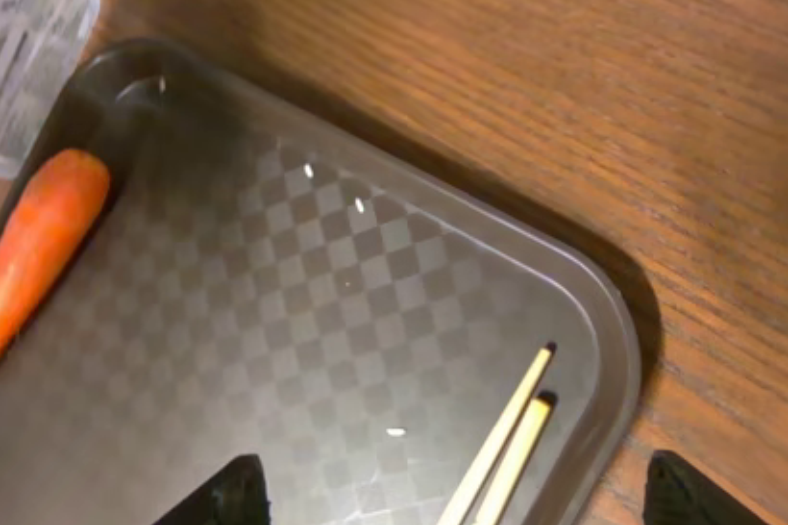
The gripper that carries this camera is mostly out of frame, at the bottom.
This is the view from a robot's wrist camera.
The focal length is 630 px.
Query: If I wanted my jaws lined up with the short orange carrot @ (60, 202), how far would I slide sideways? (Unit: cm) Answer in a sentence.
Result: It comes to 18.4 centimetres left.
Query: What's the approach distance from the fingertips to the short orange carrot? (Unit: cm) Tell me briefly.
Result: 19.7 centimetres.
